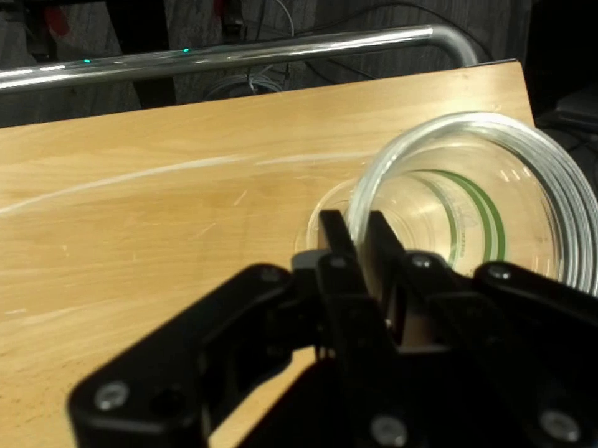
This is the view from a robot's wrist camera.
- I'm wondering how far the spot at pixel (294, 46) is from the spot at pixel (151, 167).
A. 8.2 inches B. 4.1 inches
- A
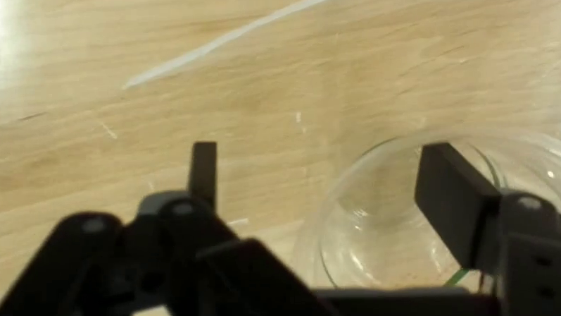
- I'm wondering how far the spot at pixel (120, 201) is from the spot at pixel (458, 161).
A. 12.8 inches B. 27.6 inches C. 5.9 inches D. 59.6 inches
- C
